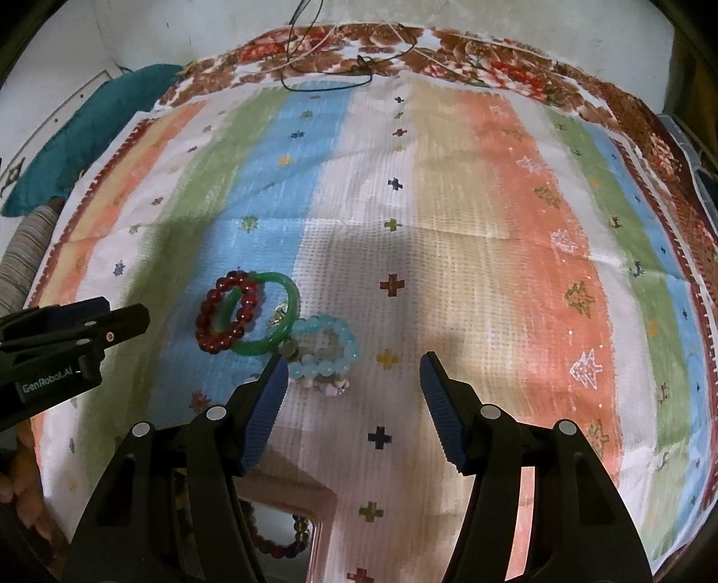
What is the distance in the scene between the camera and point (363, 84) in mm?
403

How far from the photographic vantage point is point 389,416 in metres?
0.17

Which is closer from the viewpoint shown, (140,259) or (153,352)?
(153,352)

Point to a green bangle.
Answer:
(292, 301)

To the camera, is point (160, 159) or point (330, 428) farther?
point (160, 159)

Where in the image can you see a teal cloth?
[90,130]

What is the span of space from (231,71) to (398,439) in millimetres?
847

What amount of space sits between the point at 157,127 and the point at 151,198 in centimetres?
33.5

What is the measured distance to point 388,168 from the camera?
0.28 metres

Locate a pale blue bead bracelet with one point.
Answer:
(346,341)

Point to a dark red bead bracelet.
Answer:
(216, 314)

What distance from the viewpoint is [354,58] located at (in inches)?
18.33

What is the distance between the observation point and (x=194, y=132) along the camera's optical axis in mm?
376

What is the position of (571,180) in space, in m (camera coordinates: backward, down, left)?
(-0.282, -0.161, -0.303)

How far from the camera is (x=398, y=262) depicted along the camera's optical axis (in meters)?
0.22

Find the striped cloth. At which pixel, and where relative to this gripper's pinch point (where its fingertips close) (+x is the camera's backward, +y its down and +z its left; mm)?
[494, 224], offset (-111, -103, -131)

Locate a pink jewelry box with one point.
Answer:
[323,507]

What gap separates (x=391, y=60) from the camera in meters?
0.45

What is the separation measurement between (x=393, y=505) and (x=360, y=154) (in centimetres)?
33.6

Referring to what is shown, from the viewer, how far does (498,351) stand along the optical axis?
7.40 inches

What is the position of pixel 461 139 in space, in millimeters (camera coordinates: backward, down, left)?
(-312, -206, -138)

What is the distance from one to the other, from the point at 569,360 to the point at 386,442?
0.17 m

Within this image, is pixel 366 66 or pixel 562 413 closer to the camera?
pixel 562 413
